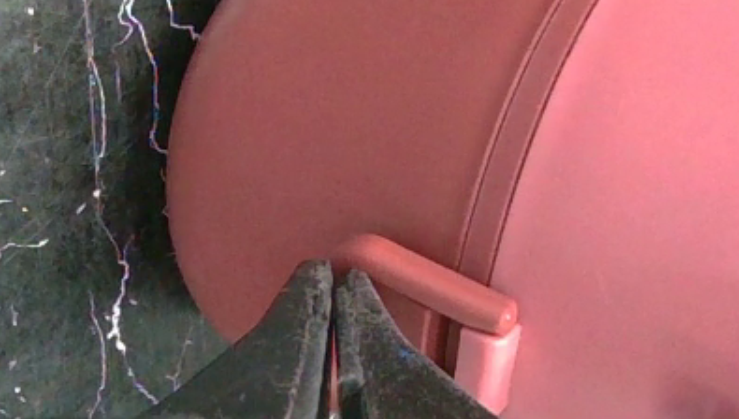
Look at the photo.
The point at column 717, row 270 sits 122 millimetres from the camera.
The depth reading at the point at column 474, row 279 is 139 millimetres.
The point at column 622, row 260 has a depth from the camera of 128 millimetres.
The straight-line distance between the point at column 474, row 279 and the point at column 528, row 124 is 28 millimetres.
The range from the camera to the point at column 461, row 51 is 150 millimetres.
